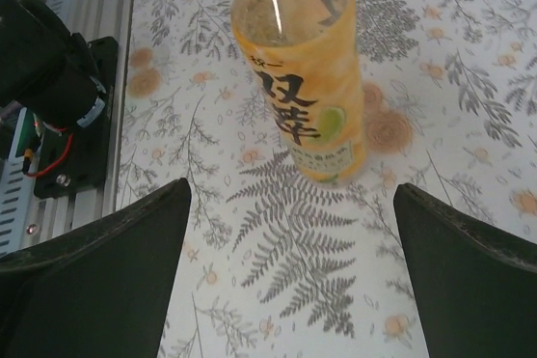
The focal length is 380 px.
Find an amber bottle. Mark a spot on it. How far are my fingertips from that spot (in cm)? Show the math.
Where the fingertips would meet: pixel (291, 191), depth ≈ 14.9 cm
Amber bottle: pixel (294, 57), depth ≈ 17.4 cm
Forward = object depth - fingertip depth = 17.4 - 14.9 = 2.5 cm
Right of the fingertips ≈ 0.1 cm
Down from the fingertips ≈ -5.8 cm
Distance = sqrt(forward^2 + right^2 + down^2) = sqrt(2.5^2 + 0.1^2 + (-5.8)^2) = 6.3 cm
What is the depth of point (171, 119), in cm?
38.5
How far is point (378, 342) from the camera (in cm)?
25.5
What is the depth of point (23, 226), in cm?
35.8
